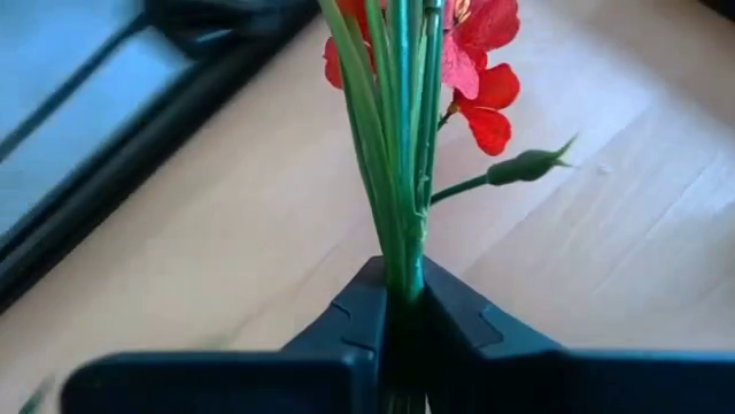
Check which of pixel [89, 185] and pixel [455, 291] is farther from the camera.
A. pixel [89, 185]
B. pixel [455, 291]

A.

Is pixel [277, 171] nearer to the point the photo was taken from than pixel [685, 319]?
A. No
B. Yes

A.

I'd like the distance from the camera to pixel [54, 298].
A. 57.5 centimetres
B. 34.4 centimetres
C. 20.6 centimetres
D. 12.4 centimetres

C.

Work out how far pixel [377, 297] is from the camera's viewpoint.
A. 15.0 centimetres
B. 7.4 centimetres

B.

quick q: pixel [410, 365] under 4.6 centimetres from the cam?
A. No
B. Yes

A.

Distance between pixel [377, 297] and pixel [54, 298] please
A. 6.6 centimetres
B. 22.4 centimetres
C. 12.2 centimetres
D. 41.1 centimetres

B.

